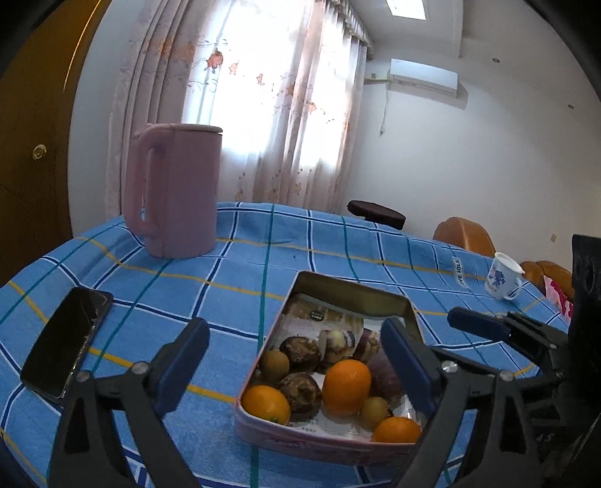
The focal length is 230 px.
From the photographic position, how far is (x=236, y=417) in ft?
0.376

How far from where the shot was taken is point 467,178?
1.890 meters

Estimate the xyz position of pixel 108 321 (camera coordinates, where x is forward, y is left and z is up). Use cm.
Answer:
(18.5, 20.5, -7.1)

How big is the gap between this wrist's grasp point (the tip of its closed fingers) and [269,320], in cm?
13.5

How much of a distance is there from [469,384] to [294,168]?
1731 millimetres

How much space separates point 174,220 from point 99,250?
140mm

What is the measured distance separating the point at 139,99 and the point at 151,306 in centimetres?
82.2

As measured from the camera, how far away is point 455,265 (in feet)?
1.555

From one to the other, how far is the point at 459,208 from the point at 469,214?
151 mm

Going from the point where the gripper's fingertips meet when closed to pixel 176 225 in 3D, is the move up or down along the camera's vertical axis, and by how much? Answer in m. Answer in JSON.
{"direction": "up", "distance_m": 0.084}

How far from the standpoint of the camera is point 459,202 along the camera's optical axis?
2.022 meters

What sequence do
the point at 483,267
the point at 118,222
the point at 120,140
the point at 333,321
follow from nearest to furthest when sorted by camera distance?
the point at 333,321 → the point at 118,222 → the point at 483,267 → the point at 120,140

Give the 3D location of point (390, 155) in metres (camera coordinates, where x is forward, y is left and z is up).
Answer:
(2.278, -1.108, 1.154)

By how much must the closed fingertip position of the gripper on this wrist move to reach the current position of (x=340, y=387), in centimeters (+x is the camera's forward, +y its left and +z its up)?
(1.8, -3.4, -6.2)

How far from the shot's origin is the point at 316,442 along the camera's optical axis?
0.103 metres

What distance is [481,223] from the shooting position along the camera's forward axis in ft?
6.336

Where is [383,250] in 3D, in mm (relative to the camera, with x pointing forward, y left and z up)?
(470, -194, 14)

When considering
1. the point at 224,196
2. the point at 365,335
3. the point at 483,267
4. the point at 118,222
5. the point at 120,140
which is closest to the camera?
the point at 365,335

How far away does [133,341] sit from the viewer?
0.175 metres

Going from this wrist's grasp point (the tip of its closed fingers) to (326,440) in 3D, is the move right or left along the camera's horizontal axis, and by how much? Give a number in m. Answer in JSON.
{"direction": "right", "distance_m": 0.019}

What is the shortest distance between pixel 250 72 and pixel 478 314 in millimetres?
1376

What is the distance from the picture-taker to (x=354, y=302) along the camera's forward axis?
289 mm

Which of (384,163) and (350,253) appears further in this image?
(384,163)

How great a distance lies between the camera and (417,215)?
91.17 inches

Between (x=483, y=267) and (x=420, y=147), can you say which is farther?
(x=420, y=147)

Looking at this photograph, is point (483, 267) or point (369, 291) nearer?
point (369, 291)

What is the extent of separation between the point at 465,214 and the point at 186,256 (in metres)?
2.723
